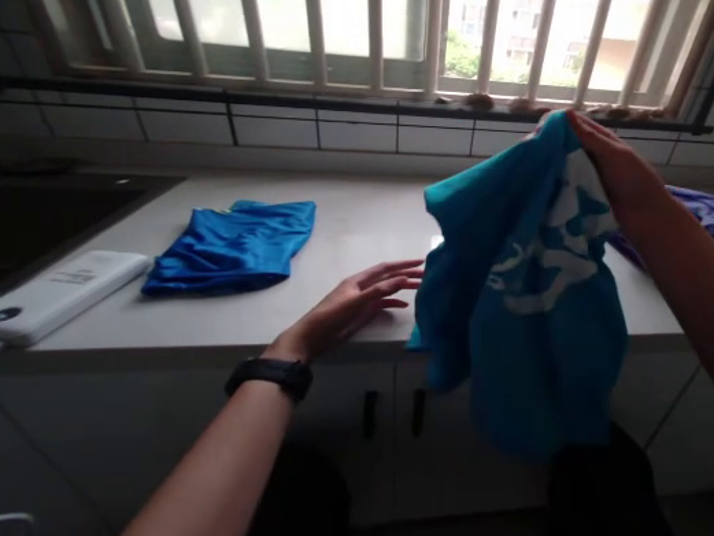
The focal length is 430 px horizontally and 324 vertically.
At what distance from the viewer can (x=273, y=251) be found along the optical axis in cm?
60.5

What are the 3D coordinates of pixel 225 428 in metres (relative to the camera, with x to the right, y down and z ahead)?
(-0.080, 0.138, 0.377)

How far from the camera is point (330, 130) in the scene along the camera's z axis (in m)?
0.837

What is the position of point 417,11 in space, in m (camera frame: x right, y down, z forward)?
(0.092, -0.646, 0.731)

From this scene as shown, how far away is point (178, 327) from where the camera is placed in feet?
1.981

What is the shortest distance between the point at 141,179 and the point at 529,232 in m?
0.793

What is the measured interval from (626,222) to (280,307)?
1.520ft

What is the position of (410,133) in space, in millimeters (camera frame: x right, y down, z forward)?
(90, -342, 813)

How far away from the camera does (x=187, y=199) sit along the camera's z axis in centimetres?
78.2

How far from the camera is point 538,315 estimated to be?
34.0cm

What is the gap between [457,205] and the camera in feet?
0.840

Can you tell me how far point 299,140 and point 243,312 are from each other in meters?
0.457

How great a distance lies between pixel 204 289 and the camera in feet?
1.960

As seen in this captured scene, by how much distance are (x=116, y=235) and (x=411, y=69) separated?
0.563 m

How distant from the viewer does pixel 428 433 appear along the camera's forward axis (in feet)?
2.113

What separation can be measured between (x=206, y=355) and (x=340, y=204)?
1.055 feet

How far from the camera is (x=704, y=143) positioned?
723 millimetres
